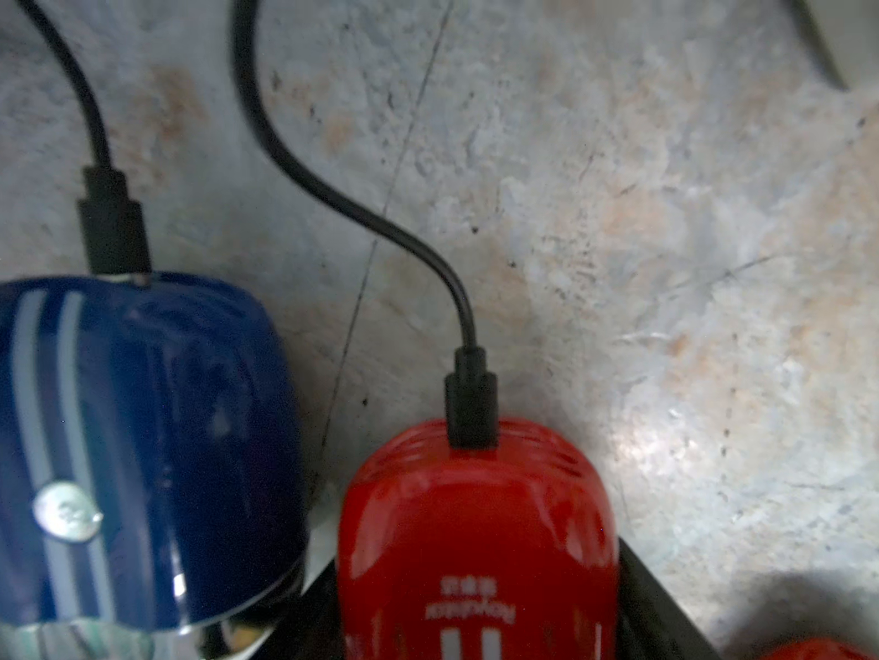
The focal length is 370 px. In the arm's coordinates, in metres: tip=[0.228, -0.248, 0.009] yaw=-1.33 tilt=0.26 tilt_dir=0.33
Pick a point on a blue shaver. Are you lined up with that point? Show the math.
Blue shaver: pixel (119, 449)
Where the gripper would land: (483, 546)
Gap right in the picture ~ -0.058 m
Gap up in the picture ~ 0.041 m
Picture right, in the arm's axes = (cos(yaw), sin(yaw)) = (cos(-1.33), sin(-1.33)) = (0.238, -0.971)
Picture up, in the arm's axes = (-sin(yaw), cos(yaw)) = (0.971, 0.238)
Move = gap right * picture right + gap up * picture up = -0.058 * (0.238, -0.971) + 0.041 * (0.971, 0.238) = (0.026, 0.066) m
Target = tip + move = (0.228, -0.248) + (0.026, 0.066) = (0.254, -0.182) m
Distance to move = sqrt(0.026**2 + 0.066**2) = 0.071 m
Lined up (within 0.02 m)? 0.071 >= 0.02, so no
